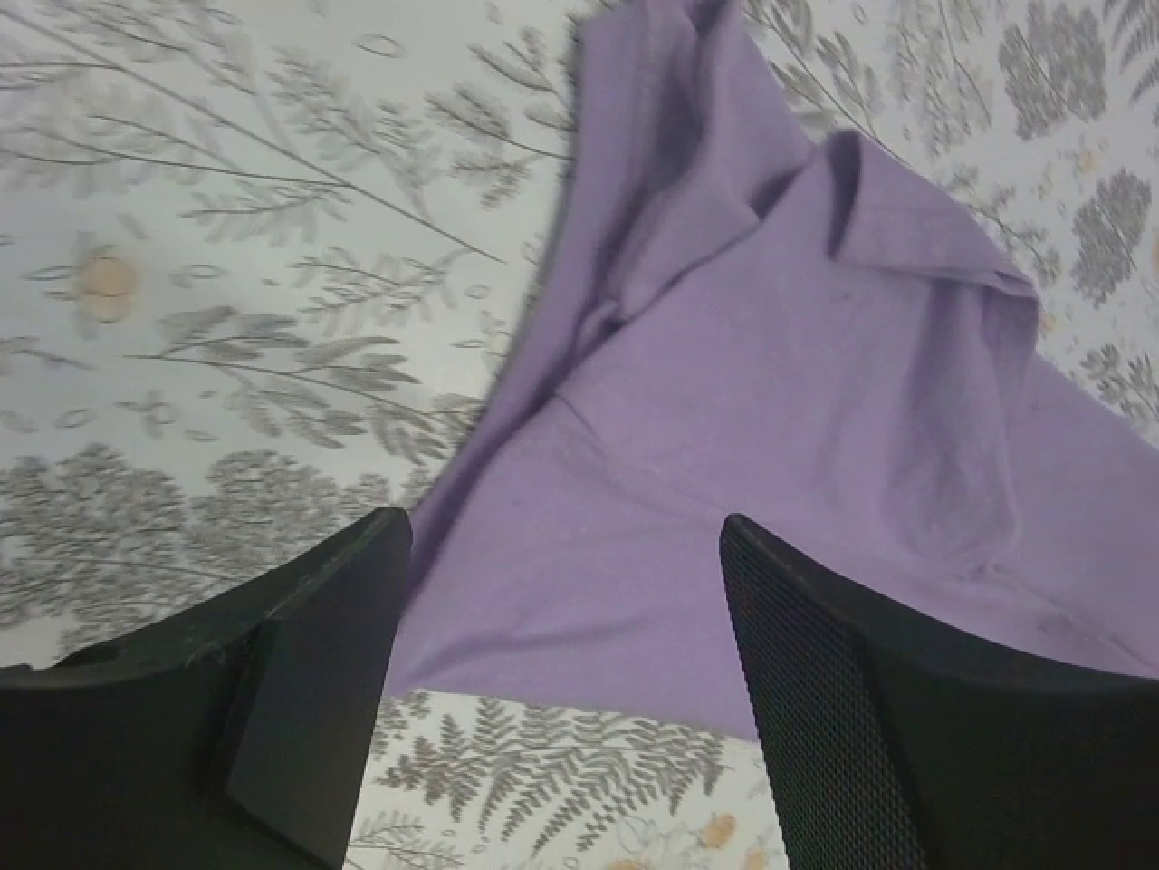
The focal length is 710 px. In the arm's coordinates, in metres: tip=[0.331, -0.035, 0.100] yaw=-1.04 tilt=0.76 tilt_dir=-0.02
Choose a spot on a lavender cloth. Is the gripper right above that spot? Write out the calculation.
Lavender cloth: at (783, 336)
Going straight down, the gripper lands at: (441, 437)
Gap right in the image ≈ 0.118 m
Gap up in the image ≈ 0.028 m
Image right, in the arm's axes = (cos(yaw), sin(yaw)) = (cos(-1.04), sin(-1.04)) = (0.506, -0.862)
Image up, in the arm's axes = (-sin(yaw), cos(yaw)) = (0.862, 0.506)
Move = gap right × image right + gap up × image up = 0.118 × (0.506, -0.862) + 0.028 × (0.862, 0.506) = (0.084, -0.088) m
Goal = tip + move = (0.331, -0.035) + (0.084, -0.088) = (0.415, -0.123) m
Length of the move = √(0.084² + (-0.088)²) = 0.122 m
Lined up (within 0.02 m)? 0.122 ≥ 0.02, so no
